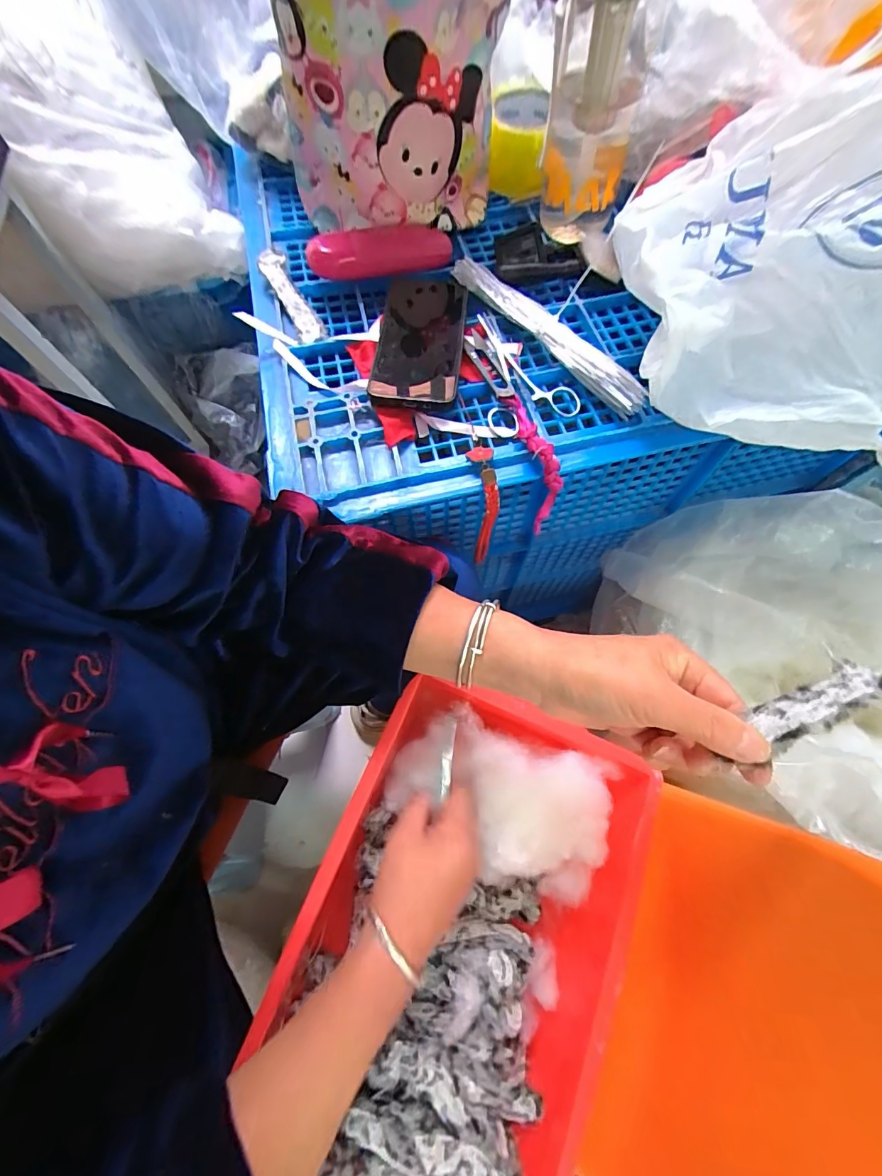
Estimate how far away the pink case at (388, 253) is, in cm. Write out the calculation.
Edges: (306, 260), (452, 244)
True size across the line of sight: about 15.4 cm
Apparent size = sqrt((452 - 306)^2 + (260 - 244)^2) = 147 px
Focal length: about 430 px
Distance from the camera = focal length * true size / apparent size = 430 * 15.4 / 147 = 45.0 cm
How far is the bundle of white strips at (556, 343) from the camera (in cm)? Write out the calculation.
Edges: (458, 261), (643, 409)
True size across the line of sight: about 22.9 cm
Apparent size = sqrt((643 - 458)^2 + (409 - 261)^2) = 237 px
Distance from the camera = focal length * true size / apparent size = 430 * 22.9 / 237 = 41.5 cm
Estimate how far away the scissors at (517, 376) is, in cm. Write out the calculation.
Edges: (473, 327), (573, 419)
True size across the line of sight: about 12.7 cm
Apparent size = sqrt((573 - 473)^2 + (419 - 327)^2) = 136 px
Distance from the camera = focal length * true size / apparent size = 430 * 12.7 / 136 = 40.2 cm
